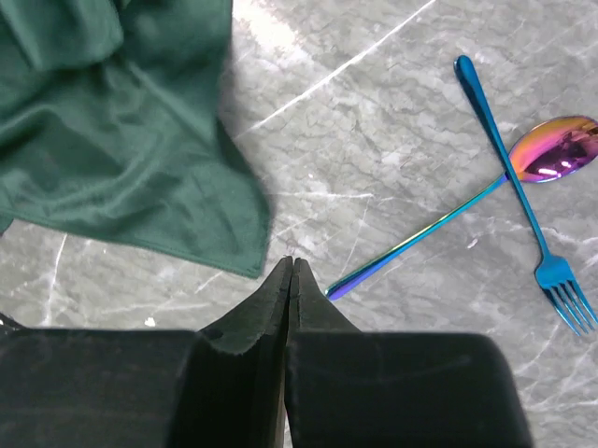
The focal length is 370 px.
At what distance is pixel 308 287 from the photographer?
10.9 centimetres

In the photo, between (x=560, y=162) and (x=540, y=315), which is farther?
(x=540, y=315)

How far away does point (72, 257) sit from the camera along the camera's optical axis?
294 mm

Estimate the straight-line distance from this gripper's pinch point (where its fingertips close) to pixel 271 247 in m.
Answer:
0.133

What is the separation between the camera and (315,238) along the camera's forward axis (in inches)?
10.85

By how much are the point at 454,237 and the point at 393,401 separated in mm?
260

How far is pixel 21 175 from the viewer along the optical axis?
0.275 m

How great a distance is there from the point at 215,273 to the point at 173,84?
0.142m

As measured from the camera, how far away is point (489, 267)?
0.274m

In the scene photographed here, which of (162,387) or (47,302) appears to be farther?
(47,302)

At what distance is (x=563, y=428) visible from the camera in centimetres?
31.0

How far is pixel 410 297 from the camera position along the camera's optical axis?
0.933 ft

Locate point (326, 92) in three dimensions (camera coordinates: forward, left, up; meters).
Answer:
(0.246, -0.014, 0.087)

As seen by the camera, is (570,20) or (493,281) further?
(493,281)

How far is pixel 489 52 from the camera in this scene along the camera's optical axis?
0.233 metres

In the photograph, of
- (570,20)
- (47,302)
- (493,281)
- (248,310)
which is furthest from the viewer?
(47,302)

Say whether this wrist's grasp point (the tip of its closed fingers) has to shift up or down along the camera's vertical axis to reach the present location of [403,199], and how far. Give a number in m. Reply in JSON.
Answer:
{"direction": "up", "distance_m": 0.035}

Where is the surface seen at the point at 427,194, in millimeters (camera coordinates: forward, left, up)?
(261, -86, 20)

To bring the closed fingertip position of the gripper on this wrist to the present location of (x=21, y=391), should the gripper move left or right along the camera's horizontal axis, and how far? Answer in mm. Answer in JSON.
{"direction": "left", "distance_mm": 19}

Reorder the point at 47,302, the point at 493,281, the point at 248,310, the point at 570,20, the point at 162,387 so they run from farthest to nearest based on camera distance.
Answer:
the point at 47,302, the point at 493,281, the point at 570,20, the point at 248,310, the point at 162,387

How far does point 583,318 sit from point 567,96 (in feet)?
0.545

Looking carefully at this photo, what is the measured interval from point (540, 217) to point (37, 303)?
1.328 ft

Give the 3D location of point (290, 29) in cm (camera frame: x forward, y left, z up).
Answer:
(23.6, 1.0, 12.5)

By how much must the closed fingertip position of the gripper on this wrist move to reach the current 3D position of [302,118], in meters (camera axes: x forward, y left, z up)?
(0.102, -0.003, 0.090)

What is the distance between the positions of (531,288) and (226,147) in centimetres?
25.0

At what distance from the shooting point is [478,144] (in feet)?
0.817
